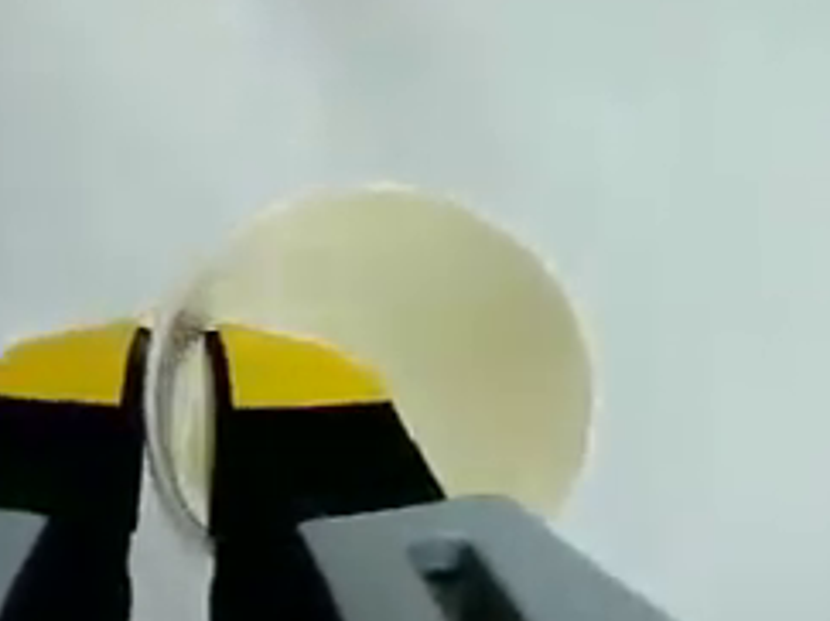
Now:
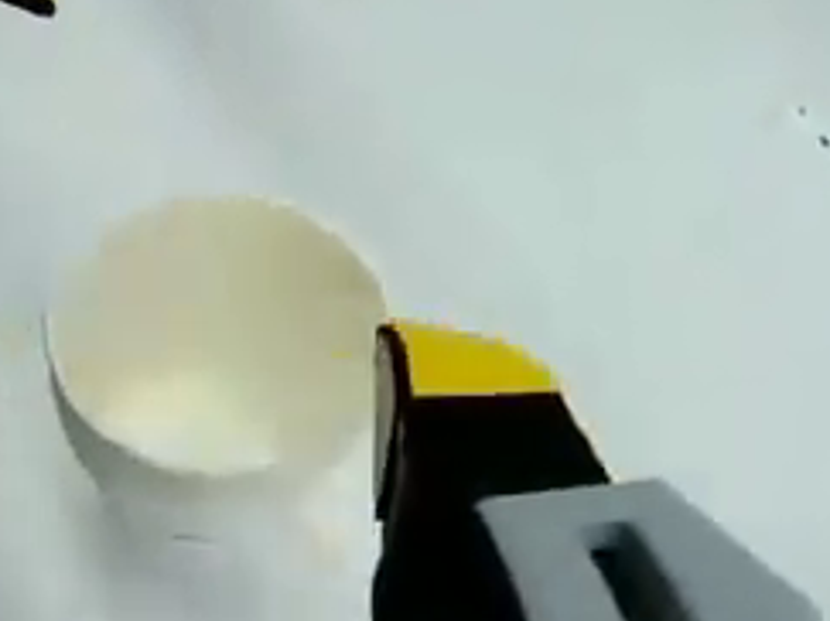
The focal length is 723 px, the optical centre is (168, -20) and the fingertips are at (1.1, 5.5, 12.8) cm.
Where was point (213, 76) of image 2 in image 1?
[316, 10]
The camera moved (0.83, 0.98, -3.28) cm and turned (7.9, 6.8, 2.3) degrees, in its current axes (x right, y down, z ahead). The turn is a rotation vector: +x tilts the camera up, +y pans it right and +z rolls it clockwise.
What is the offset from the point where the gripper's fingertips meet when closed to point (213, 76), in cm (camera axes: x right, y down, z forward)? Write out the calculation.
Match in image 1: (316, 10)
Lens distortion: small
Without the rotation = (316, 10) rotated by (-7.9, -6.8, -2.3) degrees = (233, 105)
Disparity in y = 105 - 76 = 29 px
Pixels from centre = 105 - (-20) = 125 px
Depth = (focal length × move down - pixels from centre × move ahead) / disparity = (723 × 0.98 - 125 × (-3.28)) / 29 = (708.54 - (-410)) / 29 = 1118.54 / 29 = 38.6 cm
Right of the camera = (x - centre x) × depth / focal length = (213 - 168) × 38.6 / 723 = 2.4 cm
Down from the camera = (y - centre y) × depth / focal length = (76 - (-20)) × 38.6 / 723 = 5.1 cm
Offset = (right, down, depth) - fingertips = (2.4, 5.1, 38.6) - (1.1, 5.5, 12.8) = (1.3, -0.4, 25.8) cm
Is that point where the fingertips would close? no
